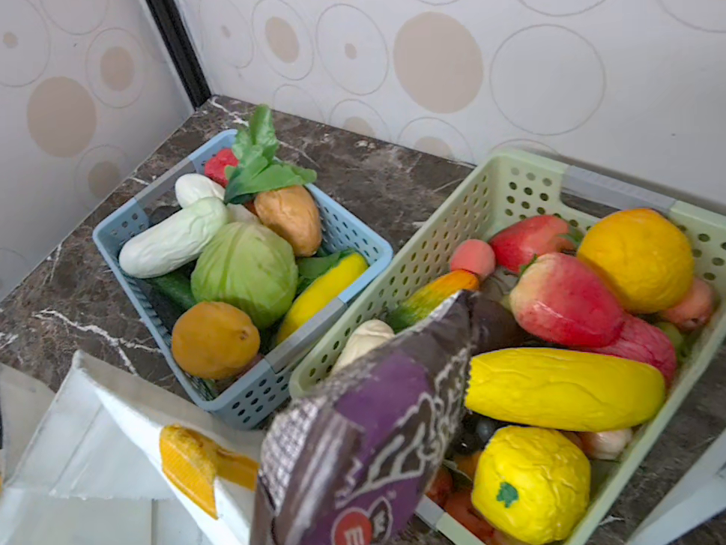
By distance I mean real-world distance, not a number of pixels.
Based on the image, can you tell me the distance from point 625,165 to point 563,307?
218mm

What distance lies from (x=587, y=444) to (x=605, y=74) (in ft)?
0.976

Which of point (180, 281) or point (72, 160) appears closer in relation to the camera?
point (180, 281)

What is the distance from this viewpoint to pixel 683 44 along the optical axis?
0.454 meters

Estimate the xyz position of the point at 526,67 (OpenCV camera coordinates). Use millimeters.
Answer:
(146, -179, 532)

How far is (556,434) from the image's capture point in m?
0.364

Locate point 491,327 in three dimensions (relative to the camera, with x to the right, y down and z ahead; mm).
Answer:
(94, 41, 412)

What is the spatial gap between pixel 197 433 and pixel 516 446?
0.691 ft

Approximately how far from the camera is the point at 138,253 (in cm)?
48.3

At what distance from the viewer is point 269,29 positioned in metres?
0.681

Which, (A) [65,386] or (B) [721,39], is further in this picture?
(B) [721,39]

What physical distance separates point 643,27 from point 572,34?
5.2cm

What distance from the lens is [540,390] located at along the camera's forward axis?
355 mm

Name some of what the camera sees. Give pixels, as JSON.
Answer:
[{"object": "dark purple snack packet", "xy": [368, 462]}]

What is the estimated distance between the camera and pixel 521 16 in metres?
0.503

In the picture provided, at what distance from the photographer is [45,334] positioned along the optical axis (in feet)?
1.868

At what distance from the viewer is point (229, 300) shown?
435 millimetres

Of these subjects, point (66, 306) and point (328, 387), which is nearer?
point (328, 387)
